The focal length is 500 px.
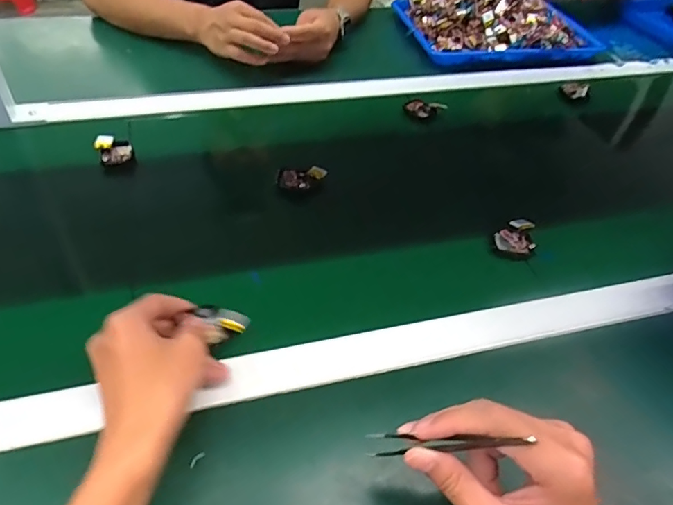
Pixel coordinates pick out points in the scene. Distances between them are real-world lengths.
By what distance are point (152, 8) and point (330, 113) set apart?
33.5 centimetres

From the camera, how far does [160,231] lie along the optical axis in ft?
2.900

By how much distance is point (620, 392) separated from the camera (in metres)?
0.468

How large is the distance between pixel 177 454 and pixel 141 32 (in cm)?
70.9

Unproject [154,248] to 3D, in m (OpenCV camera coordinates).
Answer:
(-0.330, -0.007, 0.893)

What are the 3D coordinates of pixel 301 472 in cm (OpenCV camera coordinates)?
(-2.7, 17.1, 39.3)

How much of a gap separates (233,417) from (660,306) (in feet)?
1.414

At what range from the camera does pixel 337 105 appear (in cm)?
74.7

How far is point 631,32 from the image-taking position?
1.068 meters

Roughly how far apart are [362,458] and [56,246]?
0.639m

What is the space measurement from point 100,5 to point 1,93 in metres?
0.300

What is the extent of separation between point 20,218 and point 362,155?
51.6 centimetres

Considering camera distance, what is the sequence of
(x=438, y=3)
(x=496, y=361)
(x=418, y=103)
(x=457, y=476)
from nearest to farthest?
(x=457, y=476) → (x=496, y=361) → (x=418, y=103) → (x=438, y=3)

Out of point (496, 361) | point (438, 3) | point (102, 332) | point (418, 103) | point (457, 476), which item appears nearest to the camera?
point (457, 476)

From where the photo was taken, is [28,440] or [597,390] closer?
[28,440]

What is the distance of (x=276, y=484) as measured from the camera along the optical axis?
385 mm

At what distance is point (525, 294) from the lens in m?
0.546

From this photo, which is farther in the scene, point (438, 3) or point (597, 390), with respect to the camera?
point (438, 3)

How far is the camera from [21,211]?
71.6 cm

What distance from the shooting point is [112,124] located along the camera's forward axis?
2.213ft

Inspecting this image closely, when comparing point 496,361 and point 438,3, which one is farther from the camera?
point 438,3

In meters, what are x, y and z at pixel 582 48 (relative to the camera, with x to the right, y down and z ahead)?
(0.410, -0.342, 0.847)

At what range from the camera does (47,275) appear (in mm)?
781
